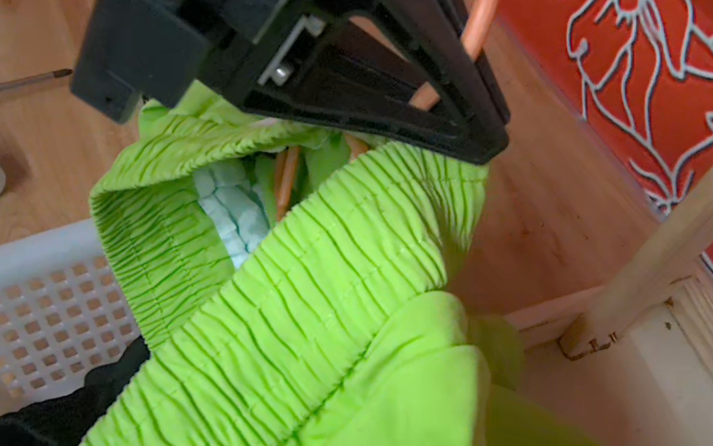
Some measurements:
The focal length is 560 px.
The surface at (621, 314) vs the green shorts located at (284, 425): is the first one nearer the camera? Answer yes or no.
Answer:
no
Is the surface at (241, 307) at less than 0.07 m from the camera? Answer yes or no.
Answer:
no
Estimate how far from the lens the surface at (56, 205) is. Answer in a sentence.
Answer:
The camera sees the surface at (56, 205) at a depth of 0.484 m.
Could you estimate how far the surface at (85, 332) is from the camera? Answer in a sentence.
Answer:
The surface at (85, 332) lies at roughly 0.379 m from the camera.
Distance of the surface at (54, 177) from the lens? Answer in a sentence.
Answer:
The surface at (54, 177) sits 0.496 m from the camera.
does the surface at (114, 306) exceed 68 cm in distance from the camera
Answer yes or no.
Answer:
no
